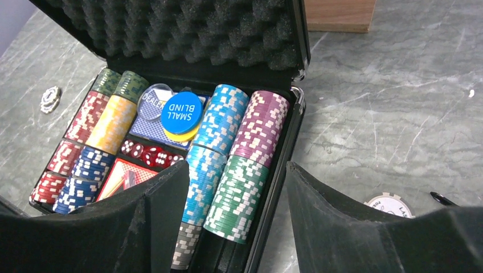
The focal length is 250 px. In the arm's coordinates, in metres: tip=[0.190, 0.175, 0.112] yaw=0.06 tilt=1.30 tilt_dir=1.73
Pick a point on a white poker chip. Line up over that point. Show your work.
White poker chip: at (386, 202)
Spot straight below the gripper: (268, 189)
Gap right in the image: about 0.093 m
Gap up in the image: about -0.012 m
Image right, in the arm's axes = (cos(yaw), sin(yaw)) = (cos(0.06), sin(0.06)) = (0.998, 0.060)
Image up, in the arm's axes = (-sin(yaw), cos(yaw)) = (-0.060, 0.998)
Move = gap right * image right + gap up * image up = 0.093 * (0.998, 0.060) + (-0.012) * (-0.060, 0.998) = (0.094, -0.006) m
New position = tip + move = (0.190, 0.175) + (0.094, -0.006) = (0.284, 0.169) m
Distance to move = sqrt(0.094^2 + (-0.006)^2) = 0.094 m
Lined up before moving (within 0.02 m)? 0.094 >= 0.02, so no
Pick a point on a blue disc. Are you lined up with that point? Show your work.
Blue disc: at (181, 114)
Spot straight below the gripper: (268, 189)
Gap right in the image: about -0.090 m
Gap up in the image: about 0.086 m
Image right, in the arm's axes = (cos(yaw), sin(yaw)) = (cos(0.06), sin(0.06)) = (0.998, 0.060)
Image up, in the arm's axes = (-sin(yaw), cos(yaw)) = (-0.060, 0.998)
Move = gap right * image right + gap up * image up = -0.090 * (0.998, 0.060) + 0.086 * (-0.060, 0.998) = (-0.095, 0.080) m
New position = tip + move = (0.190, 0.175) + (-0.095, 0.080) = (0.095, 0.255) m
Distance to move = sqrt((-0.095)^2 + 0.080^2) = 0.124 m
Lined up (within 0.02 m)? 0.124 >= 0.02, so no
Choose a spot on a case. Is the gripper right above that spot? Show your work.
Case: at (196, 44)
Spot straight below the gripper: (268, 189)
Gap right in the image: about -0.060 m
Gap up in the image: about 0.147 m
Image right, in the arm's axes = (cos(yaw), sin(yaw)) = (cos(0.06), sin(0.06)) = (0.998, 0.060)
Image up, in the arm's axes = (-sin(yaw), cos(yaw)) = (-0.060, 0.998)
Move = gap right * image right + gap up * image up = -0.060 * (0.998, 0.060) + 0.147 * (-0.060, 0.998) = (-0.069, 0.143) m
New position = tip + move = (0.190, 0.175) + (-0.069, 0.143) = (0.121, 0.318) m
Distance to move = sqrt((-0.069)^2 + 0.143^2) = 0.159 m
Lined up (within 0.02 m)? 0.159 >= 0.02, so no
